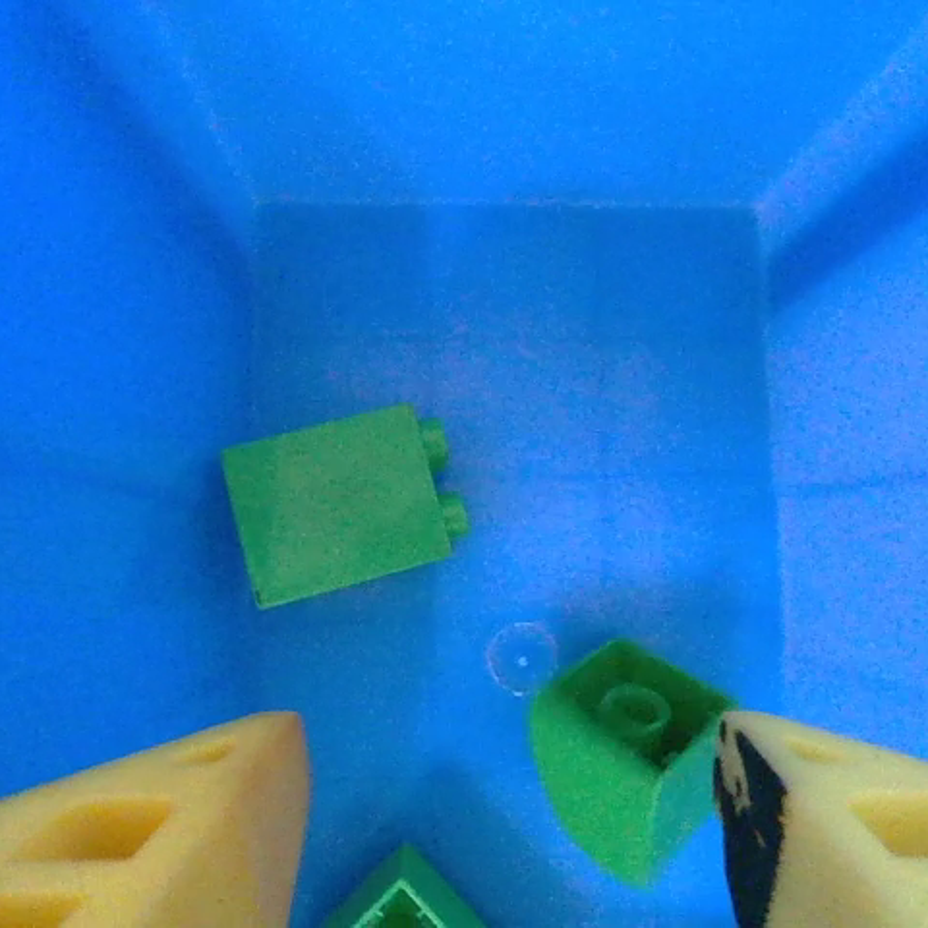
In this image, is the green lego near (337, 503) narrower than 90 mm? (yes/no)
Yes.
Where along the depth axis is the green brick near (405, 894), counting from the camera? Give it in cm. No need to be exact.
About 15 cm.
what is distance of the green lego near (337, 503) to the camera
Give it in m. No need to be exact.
About 0.15 m.
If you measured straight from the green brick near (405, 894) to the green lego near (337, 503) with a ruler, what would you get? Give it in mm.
About 80 mm.
